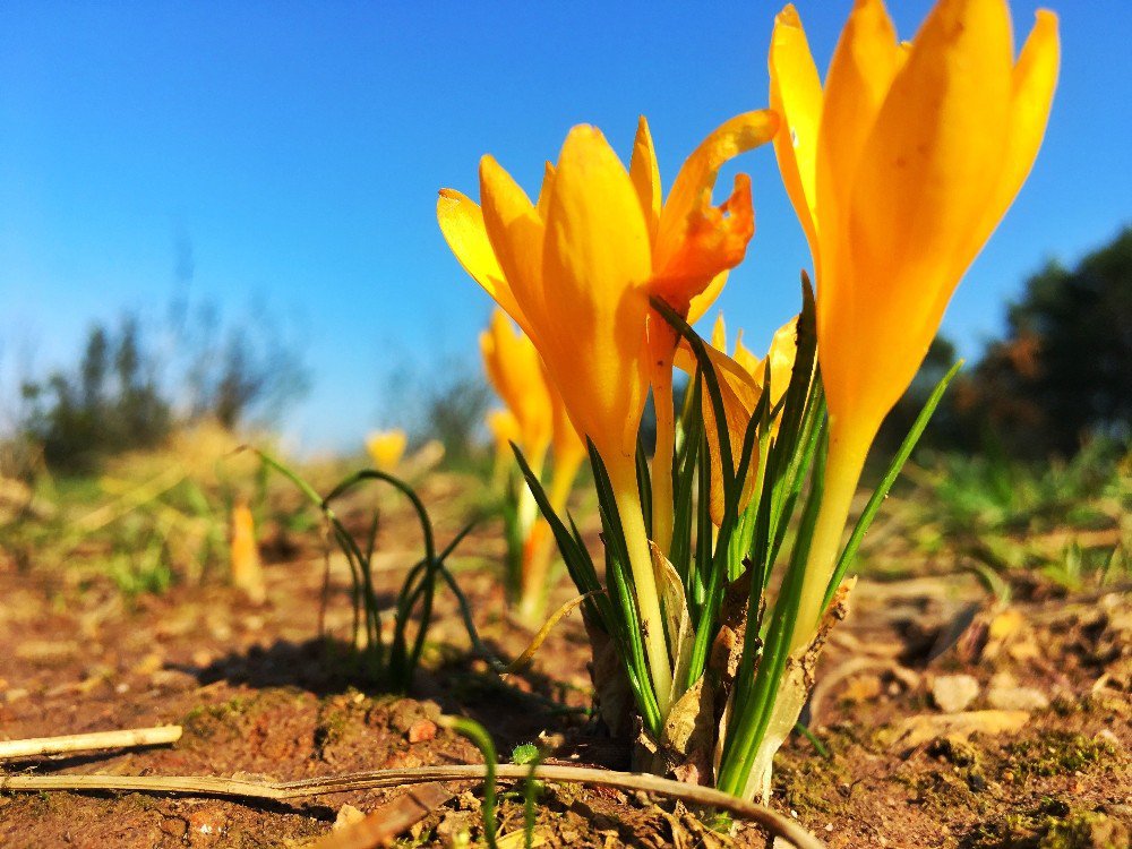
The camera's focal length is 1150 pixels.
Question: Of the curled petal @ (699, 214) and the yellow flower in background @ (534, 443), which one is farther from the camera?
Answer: yellow flower in background

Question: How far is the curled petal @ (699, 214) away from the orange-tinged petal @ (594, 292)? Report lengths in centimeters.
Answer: 1.6

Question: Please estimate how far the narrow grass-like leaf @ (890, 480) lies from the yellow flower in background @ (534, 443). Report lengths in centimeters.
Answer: 16.9

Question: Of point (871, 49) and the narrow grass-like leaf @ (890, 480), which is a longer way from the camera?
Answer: narrow grass-like leaf @ (890, 480)

